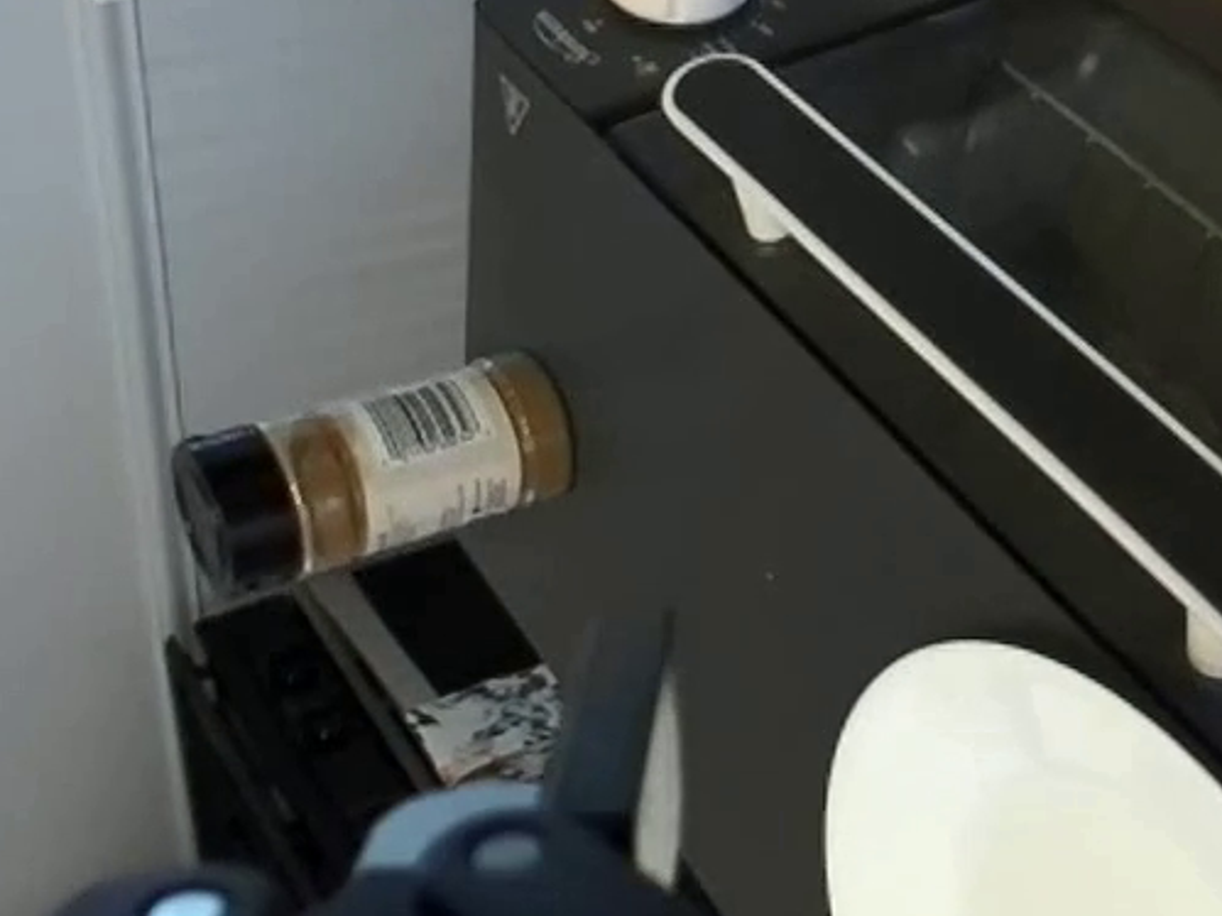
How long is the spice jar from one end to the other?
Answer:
~0.105 metres
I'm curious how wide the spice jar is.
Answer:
~0.043 metres
